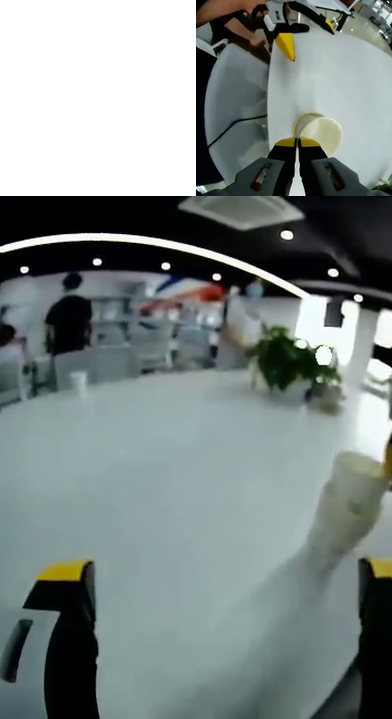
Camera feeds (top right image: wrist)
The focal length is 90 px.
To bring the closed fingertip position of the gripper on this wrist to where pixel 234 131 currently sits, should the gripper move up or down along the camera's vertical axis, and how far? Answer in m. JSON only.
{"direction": "down", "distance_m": 0.030}

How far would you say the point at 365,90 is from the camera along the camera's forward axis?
0.265 metres

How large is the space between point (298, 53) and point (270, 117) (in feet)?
0.794

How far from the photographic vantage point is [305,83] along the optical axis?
0.887 ft

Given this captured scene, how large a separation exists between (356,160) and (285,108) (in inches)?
14.57

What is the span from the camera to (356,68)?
0.281 m

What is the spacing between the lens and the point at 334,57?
0.288 meters

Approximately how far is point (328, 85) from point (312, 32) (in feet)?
0.889

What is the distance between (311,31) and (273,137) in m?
0.466

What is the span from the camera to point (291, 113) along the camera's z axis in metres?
0.256

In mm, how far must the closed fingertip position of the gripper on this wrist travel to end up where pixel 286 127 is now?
131

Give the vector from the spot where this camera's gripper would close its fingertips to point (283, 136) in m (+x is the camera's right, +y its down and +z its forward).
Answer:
(-0.047, 0.058, 0.118)

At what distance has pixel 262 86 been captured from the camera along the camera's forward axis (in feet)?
0.911

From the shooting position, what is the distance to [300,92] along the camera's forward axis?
0.266m

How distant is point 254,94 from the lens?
25.2 cm

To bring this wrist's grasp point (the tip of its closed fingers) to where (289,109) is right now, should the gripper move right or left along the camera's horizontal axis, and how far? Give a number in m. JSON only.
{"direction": "left", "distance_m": 0.029}

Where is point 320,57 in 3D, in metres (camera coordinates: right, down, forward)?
(0.097, -0.150, 0.287)

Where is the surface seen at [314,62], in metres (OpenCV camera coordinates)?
(0.071, -0.125, 0.283)

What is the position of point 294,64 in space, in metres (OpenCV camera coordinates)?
(0.002, -0.114, 0.282)

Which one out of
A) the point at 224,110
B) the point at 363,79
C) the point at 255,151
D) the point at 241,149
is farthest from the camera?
the point at 363,79

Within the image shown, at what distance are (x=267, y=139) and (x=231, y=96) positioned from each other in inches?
7.61

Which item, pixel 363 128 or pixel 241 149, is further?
pixel 363 128

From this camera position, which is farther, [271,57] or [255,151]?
[271,57]

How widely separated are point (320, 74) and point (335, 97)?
0.304ft

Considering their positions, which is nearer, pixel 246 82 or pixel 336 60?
pixel 246 82

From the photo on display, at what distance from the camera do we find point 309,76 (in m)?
0.274

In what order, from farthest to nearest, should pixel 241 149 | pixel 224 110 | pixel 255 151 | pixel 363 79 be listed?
pixel 363 79 → pixel 255 151 → pixel 241 149 → pixel 224 110
